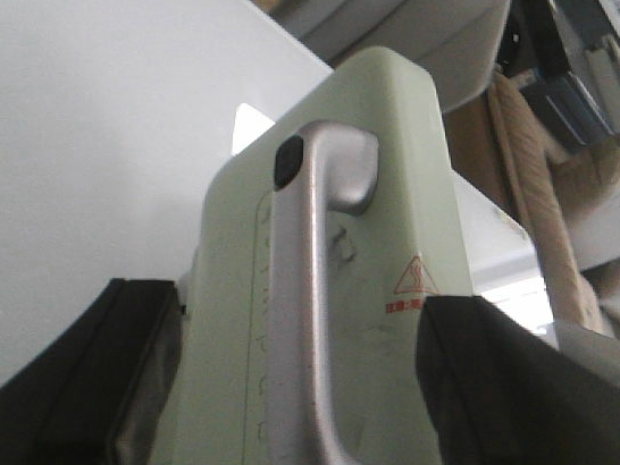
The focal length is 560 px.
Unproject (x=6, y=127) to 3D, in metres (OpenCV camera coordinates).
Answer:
(-0.195, -0.068, 0.358)

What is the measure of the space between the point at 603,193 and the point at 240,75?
1.699 m

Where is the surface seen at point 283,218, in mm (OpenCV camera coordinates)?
(-8, -4, 172)

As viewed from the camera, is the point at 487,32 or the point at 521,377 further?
the point at 487,32

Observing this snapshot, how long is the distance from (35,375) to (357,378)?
12.0cm

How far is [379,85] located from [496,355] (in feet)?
0.504

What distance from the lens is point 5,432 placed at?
0.073 m

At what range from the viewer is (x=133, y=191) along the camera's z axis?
1.368 ft

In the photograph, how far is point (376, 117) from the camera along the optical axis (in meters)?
0.218

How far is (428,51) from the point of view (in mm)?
1248

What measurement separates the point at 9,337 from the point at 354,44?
3.606ft

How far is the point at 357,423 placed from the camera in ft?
0.598

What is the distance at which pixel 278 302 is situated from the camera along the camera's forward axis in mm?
161

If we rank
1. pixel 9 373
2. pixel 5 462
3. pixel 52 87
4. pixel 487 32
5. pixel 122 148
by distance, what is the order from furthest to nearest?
1. pixel 487 32
2. pixel 122 148
3. pixel 52 87
4. pixel 9 373
5. pixel 5 462

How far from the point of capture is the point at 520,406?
0.082 metres

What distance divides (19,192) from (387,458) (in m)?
0.289

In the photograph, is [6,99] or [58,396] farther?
[6,99]

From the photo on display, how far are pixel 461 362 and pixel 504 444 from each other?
1.6 cm

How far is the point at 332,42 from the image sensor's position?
1.238 m

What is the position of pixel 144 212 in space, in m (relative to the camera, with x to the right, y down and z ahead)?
(-0.124, -0.015, 0.419)

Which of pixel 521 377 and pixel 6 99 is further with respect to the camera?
pixel 6 99

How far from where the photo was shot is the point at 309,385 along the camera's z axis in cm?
14.5

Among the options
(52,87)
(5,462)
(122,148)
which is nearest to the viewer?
(5,462)
